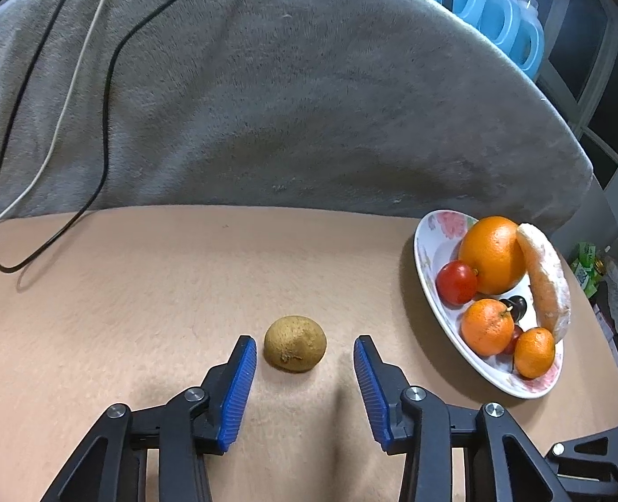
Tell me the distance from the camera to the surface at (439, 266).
Approximately 198 millimeters
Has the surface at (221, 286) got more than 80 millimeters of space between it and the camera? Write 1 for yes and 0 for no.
1
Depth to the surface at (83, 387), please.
Approximately 86 millimeters
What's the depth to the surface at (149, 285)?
Approximately 135 millimeters
